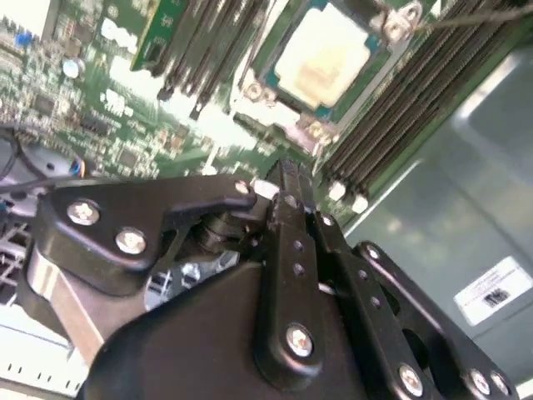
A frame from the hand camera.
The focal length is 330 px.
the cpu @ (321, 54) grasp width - 4.3 cm.
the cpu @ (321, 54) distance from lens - 18.3 cm.
